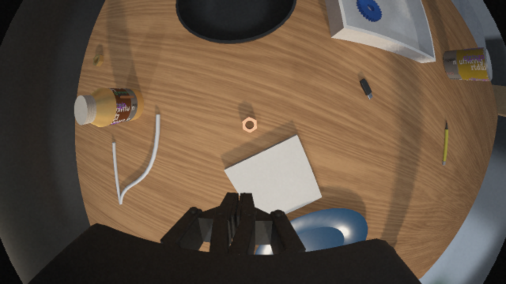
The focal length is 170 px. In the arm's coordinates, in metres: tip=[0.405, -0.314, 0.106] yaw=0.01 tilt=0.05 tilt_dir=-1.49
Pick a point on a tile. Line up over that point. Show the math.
Tile: pixel (277, 177)
Going straight down, the gripper lands at: (246, 157)
Offset right in the picture: about 0.040 m
Offset up in the picture: about -0.023 m
Picture right, in the arm's axes = (cos(yaw), sin(yaw)) = (cos(0.01), sin(0.01)) = (1.000, 0.010)
Picture up, in the arm's axes = (-sin(yaw), cos(yaw)) = (-0.010, 1.000)
Move = offset right * picture right + offset up * picture up = 0.040 * (1.000, 0.010) + (-0.023) * (-0.010, 1.000) = (0.040, -0.023) m
Goal = tip + move = (0.405, -0.314) + (0.040, -0.023) = (0.445, -0.337) m
Length of the move = sqrt(0.040^2 + (-0.023)^2) = 0.046 m
Lined up before the move (within 0.02 m)? 0.046 >= 0.02, so no
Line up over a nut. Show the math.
Nut: pixel (249, 128)
Going straight down, the gripper lands at: (246, 157)
Offset right in the picture: about 0.004 m
Offset up in the picture: about 0.037 m
Picture right, in the arm's axes = (cos(yaw), sin(yaw)) = (cos(0.01), sin(0.01)) = (1.000, 0.010)
Picture up, in the arm's axes = (-sin(yaw), cos(yaw)) = (-0.010, 1.000)
Move = offset right * picture right + offset up * picture up = 0.004 * (1.000, 0.010) + 0.037 * (-0.010, 1.000) = (0.004, 0.037) m
Goal = tip + move = (0.405, -0.314) + (0.004, 0.037) = (0.409, -0.277) m
Length of the move = sqrt(0.004^2 + 0.037^2) = 0.037 m
Lined up before the move (within 0.02 m)? 0.037 >= 0.02, so no
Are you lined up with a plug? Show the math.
Plug: pixel (366, 88)
Going straight down, the gripper lands at: (246, 157)
Offset right in the picture: about 0.160 m
Offset up in the picture: about 0.095 m
Picture right, in the arm's axes = (cos(yaw), sin(yaw)) = (cos(0.01), sin(0.01)) = (1.000, 0.010)
Picture up, in the arm's axes = (-sin(yaw), cos(yaw)) = (-0.010, 1.000)
Move = offset right * picture right + offset up * picture up = 0.160 * (1.000, 0.010) + 0.095 * (-0.010, 1.000) = (0.159, 0.097) m
Goal = tip + move = (0.405, -0.314) + (0.159, 0.097) = (0.564, -0.217) m
Length of the move = sqrt(0.159^2 + 0.097^2) = 0.186 m
Lined up (within 0.02 m)? 0.186 >= 0.02, so no
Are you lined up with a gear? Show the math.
Gear: pixel (367, 13)
Going straight down, the gripper lands at: (246, 157)
Offset right in the picture: about 0.170 m
Offset up in the picture: about 0.211 m
Picture right, in the arm's axes = (cos(yaw), sin(yaw)) = (cos(0.01), sin(0.01)) = (1.000, 0.010)
Picture up, in the arm's axes = (-sin(yaw), cos(yaw)) = (-0.010, 1.000)
Move = offset right * picture right + offset up * picture up = 0.170 * (1.000, 0.010) + 0.211 * (-0.010, 1.000) = (0.168, 0.213) m
Goal = tip + move = (0.405, -0.314) + (0.168, 0.213) = (0.573, -0.101) m
Length of the move = sqrt(0.168^2 + 0.213^2) = 0.271 m
Lined up (within 0.02 m)? 0.271 >= 0.02, so no
